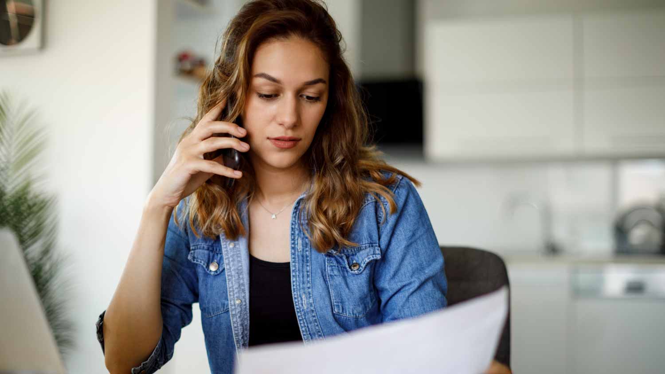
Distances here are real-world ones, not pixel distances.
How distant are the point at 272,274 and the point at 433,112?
2.52 metres

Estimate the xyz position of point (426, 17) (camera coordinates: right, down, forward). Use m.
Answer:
(0.64, -1.15, 3.75)

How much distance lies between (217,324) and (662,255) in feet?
10.2

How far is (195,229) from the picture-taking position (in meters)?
1.30

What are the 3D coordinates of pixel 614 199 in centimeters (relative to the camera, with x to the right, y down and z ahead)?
(187, 8, 364)

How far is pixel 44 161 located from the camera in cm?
241

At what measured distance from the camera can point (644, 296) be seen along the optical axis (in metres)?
3.05

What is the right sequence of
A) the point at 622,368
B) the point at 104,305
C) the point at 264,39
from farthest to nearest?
the point at 622,368, the point at 104,305, the point at 264,39

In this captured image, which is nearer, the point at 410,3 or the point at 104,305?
the point at 104,305

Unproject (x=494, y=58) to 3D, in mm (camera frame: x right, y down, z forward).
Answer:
(1022, -815, 3480)

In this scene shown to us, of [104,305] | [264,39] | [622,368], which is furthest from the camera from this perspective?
[622,368]

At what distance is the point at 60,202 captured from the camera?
2381 millimetres

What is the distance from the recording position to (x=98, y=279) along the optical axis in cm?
232

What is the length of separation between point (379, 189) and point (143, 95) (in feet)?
4.52

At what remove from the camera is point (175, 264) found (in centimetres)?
128

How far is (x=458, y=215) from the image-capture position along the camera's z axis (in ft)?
12.6

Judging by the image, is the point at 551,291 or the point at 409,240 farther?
the point at 551,291

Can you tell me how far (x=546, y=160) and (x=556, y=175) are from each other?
0.18m

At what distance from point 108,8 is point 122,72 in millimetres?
280

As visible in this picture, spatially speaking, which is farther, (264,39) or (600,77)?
(600,77)

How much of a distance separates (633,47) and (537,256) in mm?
1404

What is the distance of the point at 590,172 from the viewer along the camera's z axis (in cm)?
368

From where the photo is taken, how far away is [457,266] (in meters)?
1.34
